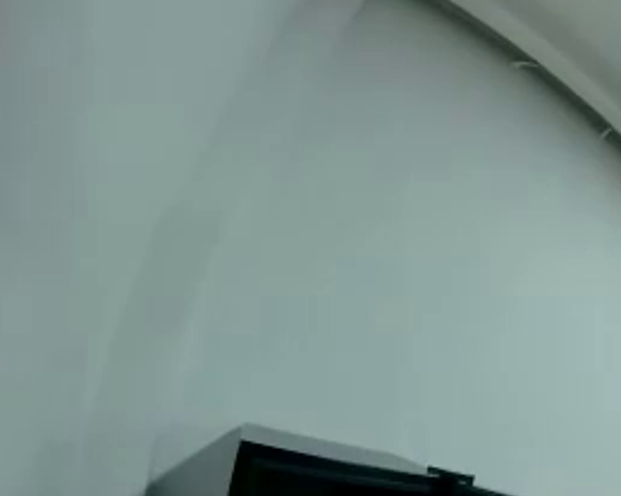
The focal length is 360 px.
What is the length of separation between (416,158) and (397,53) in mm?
496

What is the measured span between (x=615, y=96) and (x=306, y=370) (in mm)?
2037

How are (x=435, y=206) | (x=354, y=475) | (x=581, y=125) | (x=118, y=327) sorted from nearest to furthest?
(x=354, y=475)
(x=118, y=327)
(x=435, y=206)
(x=581, y=125)

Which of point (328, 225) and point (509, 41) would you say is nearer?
point (328, 225)

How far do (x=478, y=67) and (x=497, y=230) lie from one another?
0.807m

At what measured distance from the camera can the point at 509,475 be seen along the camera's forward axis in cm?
86.2

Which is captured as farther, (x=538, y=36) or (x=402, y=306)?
(x=538, y=36)

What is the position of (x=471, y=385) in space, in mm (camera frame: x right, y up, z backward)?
(469, -412, -956)

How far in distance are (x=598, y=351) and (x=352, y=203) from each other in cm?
112.6

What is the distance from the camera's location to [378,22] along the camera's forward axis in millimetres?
1430

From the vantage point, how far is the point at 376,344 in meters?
0.960

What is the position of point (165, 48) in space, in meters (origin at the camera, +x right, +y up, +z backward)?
(-0.321, 0.418, -0.783)

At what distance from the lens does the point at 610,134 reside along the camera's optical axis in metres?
1.534

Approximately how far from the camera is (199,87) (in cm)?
93.8

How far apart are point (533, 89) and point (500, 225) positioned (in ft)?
2.832

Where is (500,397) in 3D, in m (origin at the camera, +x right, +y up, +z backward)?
(0.577, -0.466, -0.954)

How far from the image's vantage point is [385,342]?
968mm

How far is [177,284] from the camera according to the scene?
36.46 inches

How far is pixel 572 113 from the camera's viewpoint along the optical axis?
5.007 feet

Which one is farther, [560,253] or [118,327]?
[560,253]

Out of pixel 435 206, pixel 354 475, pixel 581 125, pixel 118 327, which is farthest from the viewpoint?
pixel 581 125

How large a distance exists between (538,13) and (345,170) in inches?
51.72

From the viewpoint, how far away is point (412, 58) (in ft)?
4.566
